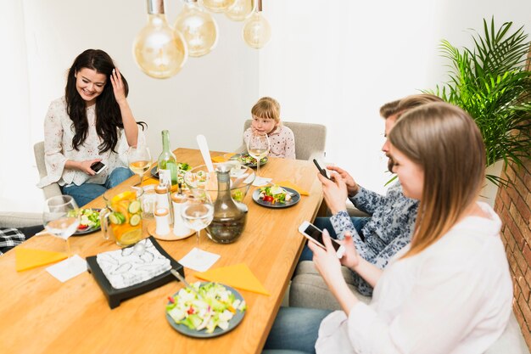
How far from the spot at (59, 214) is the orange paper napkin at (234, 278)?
Straight line: 0.56 m.
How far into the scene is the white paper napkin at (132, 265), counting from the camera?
Close to 1.65 m.
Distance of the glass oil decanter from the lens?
Estimated at 1.85 m.
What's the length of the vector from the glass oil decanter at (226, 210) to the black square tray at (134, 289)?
0.42 m or so.
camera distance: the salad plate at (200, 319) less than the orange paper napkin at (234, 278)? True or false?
true
